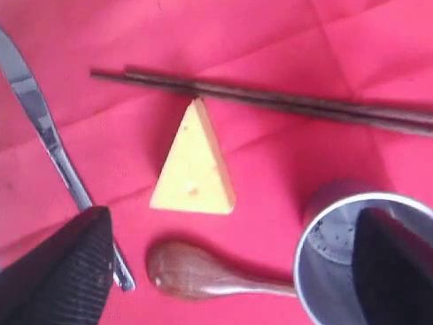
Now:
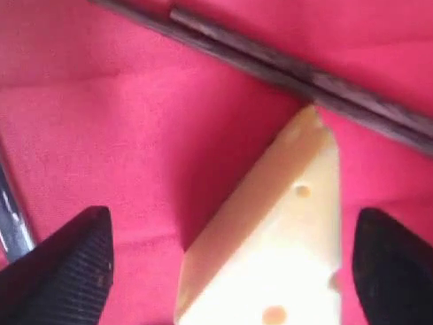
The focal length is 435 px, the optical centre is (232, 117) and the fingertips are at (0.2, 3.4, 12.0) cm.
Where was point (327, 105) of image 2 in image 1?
[206, 96]
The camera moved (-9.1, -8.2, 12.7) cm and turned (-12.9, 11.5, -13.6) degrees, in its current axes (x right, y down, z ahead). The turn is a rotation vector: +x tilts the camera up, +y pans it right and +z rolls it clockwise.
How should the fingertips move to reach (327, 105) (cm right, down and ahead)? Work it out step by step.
Match in image 1: (206, 96)
Lens distortion: small
With the camera's turn undone = (206, 96) rotated by (12.9, -11.5, 13.6) degrees = (132, -24)
Parallax in x = 132 - 327 = -195 px
Pixels from centre = 132 - 232 = -100 px
Depth = (focal length · move right - pixels from centre · move ahead) / parallax = (435 · (-9.1) - (-100) · 12.7) / (-195) = (-3958.5 - (-1270)) / (-195) = -2688.5 / (-195) = 13.8 cm
Right of the camera = (x - centre x) · depth / focal length = (327 - 232) · 13.8 / 435 = 3.0 cm
Down from the camera = (y - centre y) · depth / focal length = (105 - 117) · 13.8 / 435 = -0.4 cm
Offset = (right, down, depth) - fingertips = (3.0, -0.4, 13.8) - (0.2, 3.4, 12.0) = (2.8, -3.8, 1.8) cm
If I closed now, would that point be between the fingertips? no
